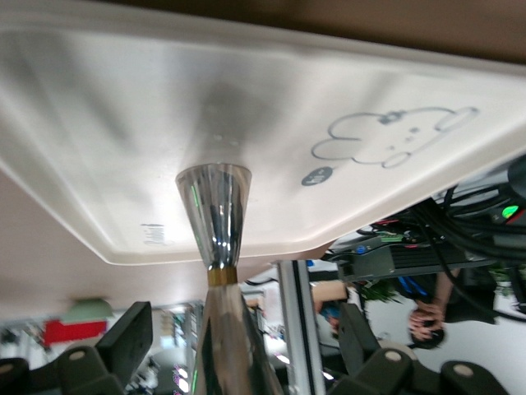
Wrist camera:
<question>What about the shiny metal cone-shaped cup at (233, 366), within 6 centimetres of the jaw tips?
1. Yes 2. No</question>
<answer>1</answer>
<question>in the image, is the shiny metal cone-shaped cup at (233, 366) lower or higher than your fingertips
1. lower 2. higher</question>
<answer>1</answer>
